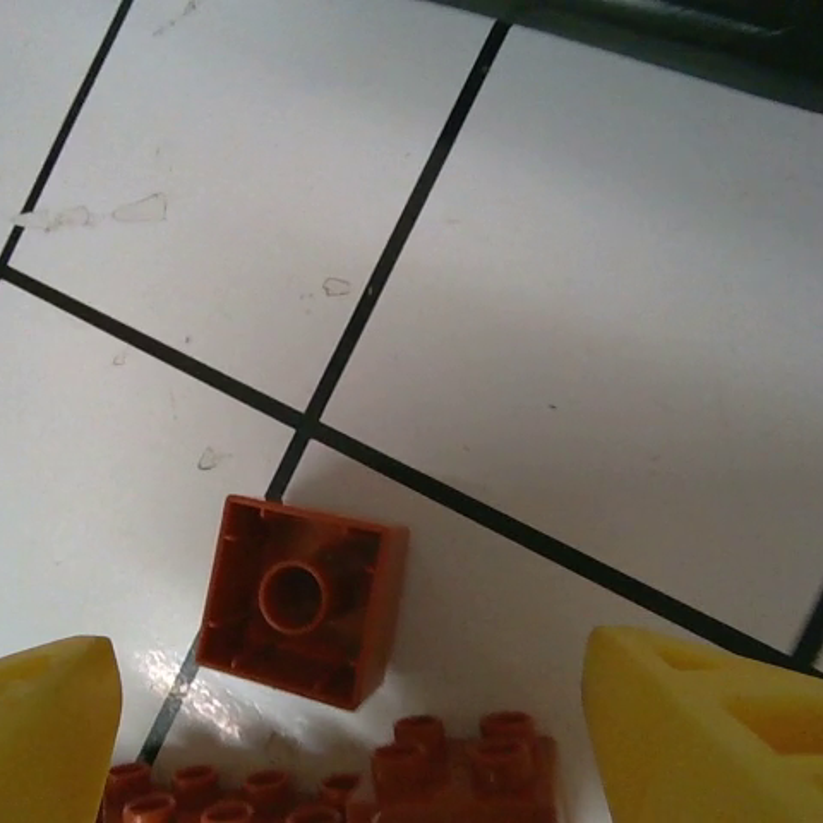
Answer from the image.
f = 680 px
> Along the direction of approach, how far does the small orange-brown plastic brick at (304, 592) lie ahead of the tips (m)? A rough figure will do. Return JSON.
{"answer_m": 0.03}
